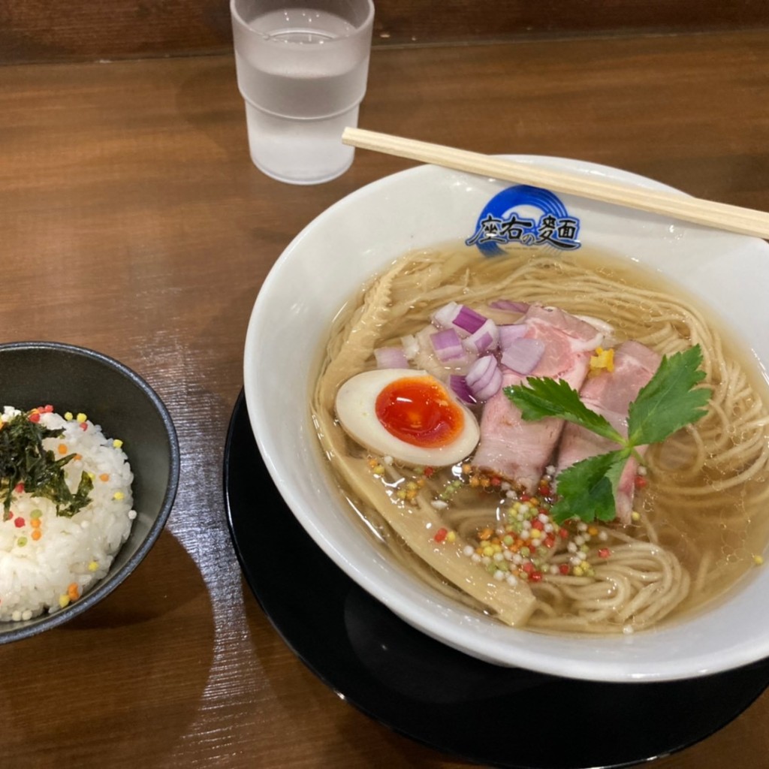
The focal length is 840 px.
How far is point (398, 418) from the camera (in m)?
0.31
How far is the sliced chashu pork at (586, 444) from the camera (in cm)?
32.5
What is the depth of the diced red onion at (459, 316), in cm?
34.7
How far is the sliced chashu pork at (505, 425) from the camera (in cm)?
31.5
